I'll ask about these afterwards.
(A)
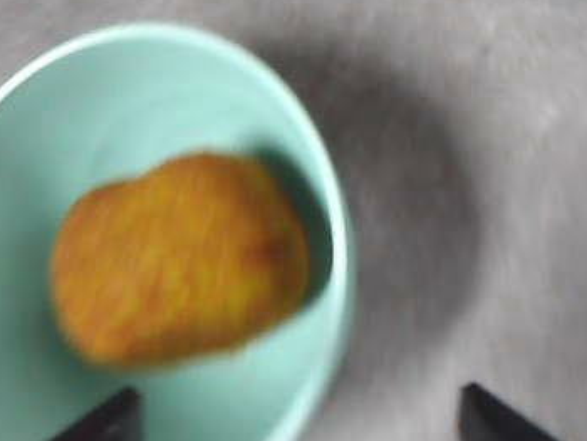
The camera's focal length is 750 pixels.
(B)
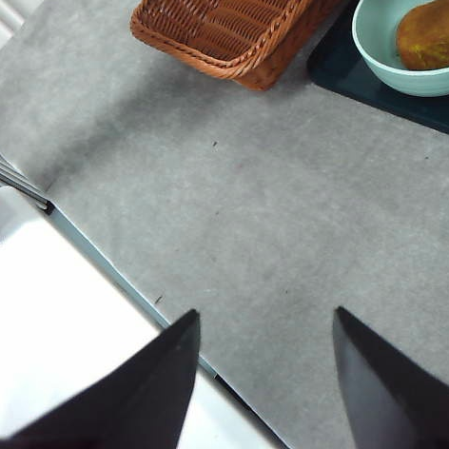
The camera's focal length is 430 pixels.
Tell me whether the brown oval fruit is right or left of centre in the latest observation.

right

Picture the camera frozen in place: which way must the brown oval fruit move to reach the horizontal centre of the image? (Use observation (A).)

right

